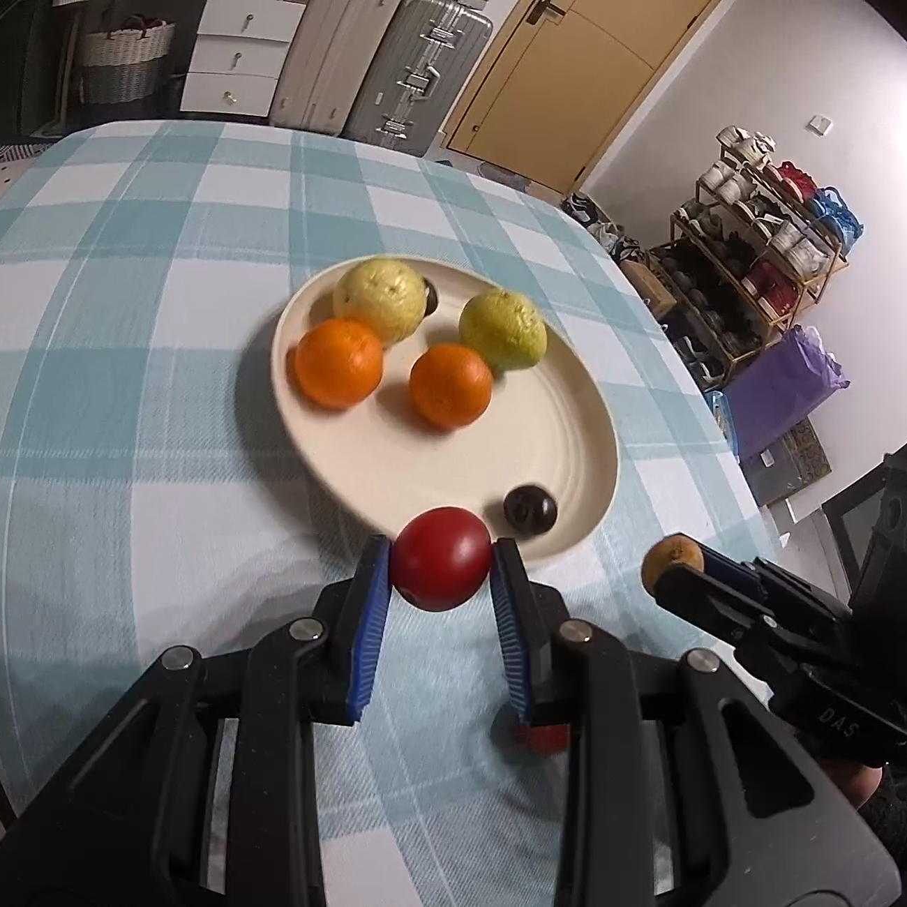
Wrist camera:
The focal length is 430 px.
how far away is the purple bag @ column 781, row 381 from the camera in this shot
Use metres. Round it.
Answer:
1.23 m.
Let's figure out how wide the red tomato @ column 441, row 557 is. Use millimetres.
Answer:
34 mm.
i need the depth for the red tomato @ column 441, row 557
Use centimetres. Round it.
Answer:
12 cm.
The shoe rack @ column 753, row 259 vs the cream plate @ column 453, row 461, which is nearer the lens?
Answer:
The cream plate.
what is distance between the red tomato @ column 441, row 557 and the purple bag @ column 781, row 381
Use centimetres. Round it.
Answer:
172 cm.
